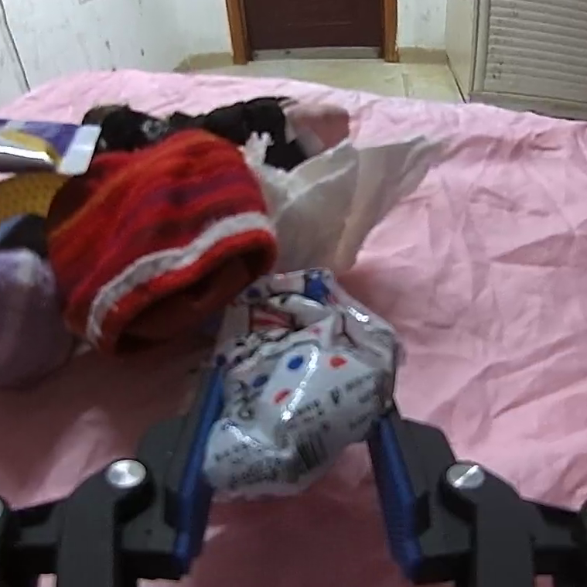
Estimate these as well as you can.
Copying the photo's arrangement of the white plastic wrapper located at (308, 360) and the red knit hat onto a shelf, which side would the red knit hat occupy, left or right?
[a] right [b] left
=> b
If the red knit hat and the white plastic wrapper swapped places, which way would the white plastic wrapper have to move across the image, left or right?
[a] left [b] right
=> a
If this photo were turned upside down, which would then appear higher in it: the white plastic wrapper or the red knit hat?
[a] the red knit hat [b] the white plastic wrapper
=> b
